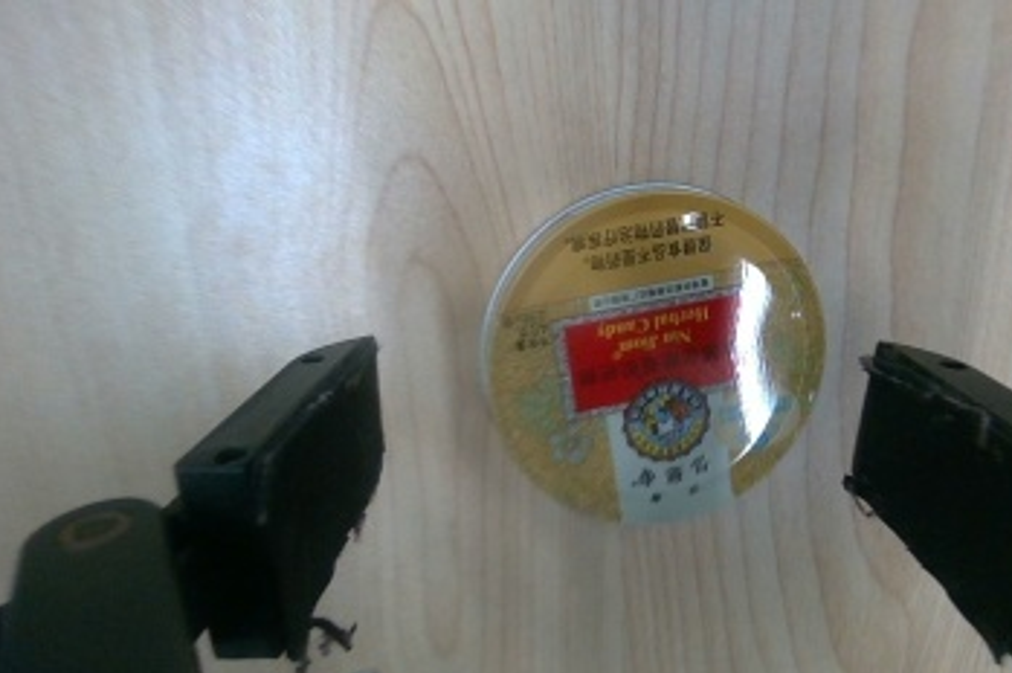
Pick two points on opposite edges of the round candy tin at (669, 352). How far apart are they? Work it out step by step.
True size ≈ 7.1 cm
Edge pixels: (482, 352), (822, 352)
Size in the image = 822 - 482 = 340 px
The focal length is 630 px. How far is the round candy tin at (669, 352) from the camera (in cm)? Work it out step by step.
Distance = focal length · true size / size in the image = 630 · 7.1 / 340 = 13.2 cm
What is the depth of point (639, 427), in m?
0.129
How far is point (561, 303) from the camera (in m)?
0.120
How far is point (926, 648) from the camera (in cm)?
18.9
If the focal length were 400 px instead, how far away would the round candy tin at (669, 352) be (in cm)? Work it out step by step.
Distance = focal length · true size / size in the image = 400 · 7.1 / 340 = 8.4 cm
